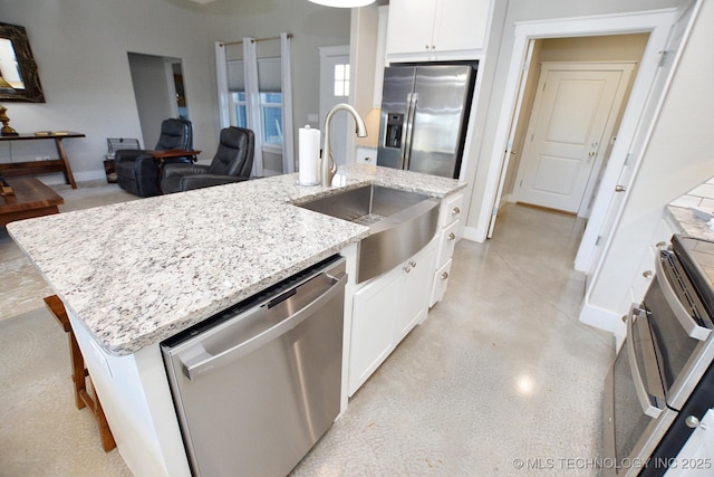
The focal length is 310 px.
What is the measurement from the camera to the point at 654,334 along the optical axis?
117cm

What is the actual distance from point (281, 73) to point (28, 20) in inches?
135

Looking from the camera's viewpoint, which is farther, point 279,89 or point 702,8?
point 279,89

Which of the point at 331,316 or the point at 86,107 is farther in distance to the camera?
the point at 86,107

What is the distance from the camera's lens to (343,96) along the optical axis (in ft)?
15.6

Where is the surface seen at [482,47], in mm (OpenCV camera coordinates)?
(1067, -1622, 2678)

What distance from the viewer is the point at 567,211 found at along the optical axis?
473cm

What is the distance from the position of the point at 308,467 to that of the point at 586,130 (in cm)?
515

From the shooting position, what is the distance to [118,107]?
17.7 ft

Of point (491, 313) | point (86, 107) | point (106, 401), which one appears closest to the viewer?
point (106, 401)

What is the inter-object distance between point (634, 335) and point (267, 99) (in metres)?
6.05

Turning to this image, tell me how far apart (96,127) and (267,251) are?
20.4 feet

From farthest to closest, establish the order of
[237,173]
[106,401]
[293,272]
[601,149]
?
[601,149]
[237,173]
[106,401]
[293,272]

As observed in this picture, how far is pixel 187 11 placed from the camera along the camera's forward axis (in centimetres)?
589

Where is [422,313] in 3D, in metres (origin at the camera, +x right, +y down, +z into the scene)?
(0.42, 0.48, 2.02)

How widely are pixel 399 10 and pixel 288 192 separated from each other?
98.1 inches

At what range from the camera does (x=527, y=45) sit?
2.89m

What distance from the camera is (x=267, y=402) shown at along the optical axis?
0.94 m

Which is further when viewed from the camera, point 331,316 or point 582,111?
point 582,111

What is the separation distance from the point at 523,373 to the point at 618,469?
26.1 inches

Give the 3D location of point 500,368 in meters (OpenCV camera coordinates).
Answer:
(0.82, 0.74, 1.80)

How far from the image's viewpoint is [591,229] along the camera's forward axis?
286cm

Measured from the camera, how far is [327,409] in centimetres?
127
